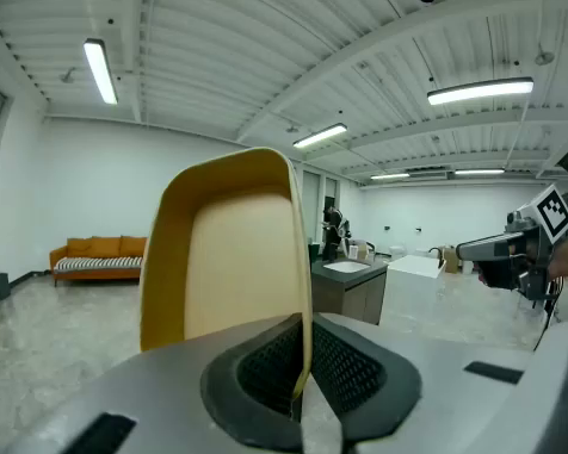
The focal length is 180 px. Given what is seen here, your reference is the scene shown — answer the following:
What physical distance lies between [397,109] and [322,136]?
1.304 m

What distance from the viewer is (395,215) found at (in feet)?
16.560

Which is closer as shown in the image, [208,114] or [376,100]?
[376,100]

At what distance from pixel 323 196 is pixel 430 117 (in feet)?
10.721

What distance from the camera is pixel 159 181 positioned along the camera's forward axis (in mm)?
2930

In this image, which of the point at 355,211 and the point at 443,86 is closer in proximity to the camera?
the point at 443,86

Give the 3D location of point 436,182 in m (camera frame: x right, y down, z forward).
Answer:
(4.312, -1.281, 4.020)

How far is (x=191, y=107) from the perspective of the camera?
2632 millimetres

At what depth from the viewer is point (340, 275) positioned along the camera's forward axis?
1284 mm

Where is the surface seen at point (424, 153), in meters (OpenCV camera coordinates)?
(3.308, -1.793, 3.365)

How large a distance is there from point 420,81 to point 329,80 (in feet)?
3.800

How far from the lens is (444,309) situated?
185.7 cm

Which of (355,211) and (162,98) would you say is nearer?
(162,98)

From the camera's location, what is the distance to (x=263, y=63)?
170.6 cm

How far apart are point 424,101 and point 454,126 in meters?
0.689

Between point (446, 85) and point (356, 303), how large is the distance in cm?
275.5

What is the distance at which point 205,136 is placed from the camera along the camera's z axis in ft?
11.064

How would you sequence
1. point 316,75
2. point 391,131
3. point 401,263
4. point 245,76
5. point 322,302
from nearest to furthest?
point 322,302
point 316,75
point 245,76
point 401,263
point 391,131

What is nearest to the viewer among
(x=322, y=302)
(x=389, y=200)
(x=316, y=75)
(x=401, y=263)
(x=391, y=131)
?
(x=322, y=302)

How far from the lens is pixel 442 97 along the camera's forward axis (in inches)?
49.95

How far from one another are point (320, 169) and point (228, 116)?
9.559 ft

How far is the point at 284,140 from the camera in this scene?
3851 millimetres

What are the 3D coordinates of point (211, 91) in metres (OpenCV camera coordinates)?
(-1.115, -2.009, 2.236)
